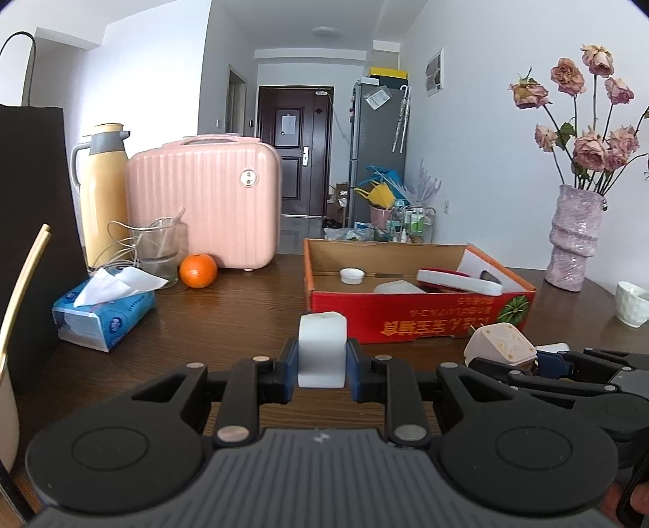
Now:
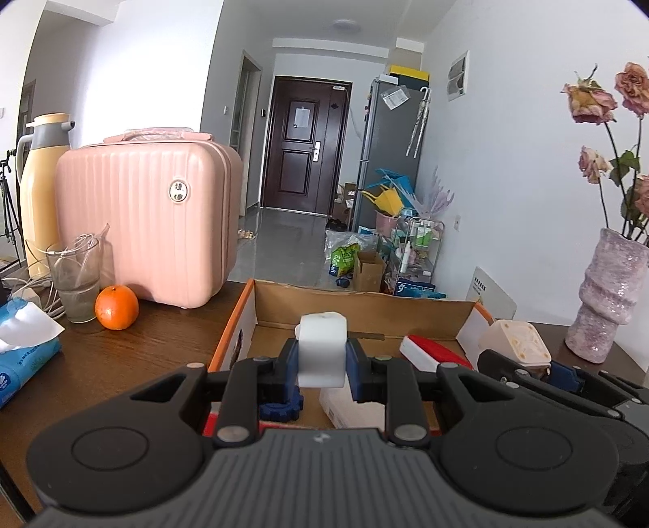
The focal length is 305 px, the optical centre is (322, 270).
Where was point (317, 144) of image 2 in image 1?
[306, 149]
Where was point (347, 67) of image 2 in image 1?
[327, 72]
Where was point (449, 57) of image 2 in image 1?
[425, 56]
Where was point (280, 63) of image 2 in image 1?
[263, 73]
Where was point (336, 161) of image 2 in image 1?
[325, 163]
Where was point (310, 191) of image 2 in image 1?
[303, 194]
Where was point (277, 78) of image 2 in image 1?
[261, 88]
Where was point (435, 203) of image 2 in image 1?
[425, 192]
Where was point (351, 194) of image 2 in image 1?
[343, 193]
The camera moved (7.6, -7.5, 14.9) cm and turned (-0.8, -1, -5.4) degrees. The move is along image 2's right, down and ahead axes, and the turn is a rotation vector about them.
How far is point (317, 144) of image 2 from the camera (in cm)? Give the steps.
In image 1: (306, 149)
Lens distortion: too large to triangulate
Estimated depth ≈ 428.8 cm
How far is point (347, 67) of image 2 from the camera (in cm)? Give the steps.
In image 1: (327, 72)
Lens distortion: too large to triangulate
Estimated depth ≈ 375.7 cm
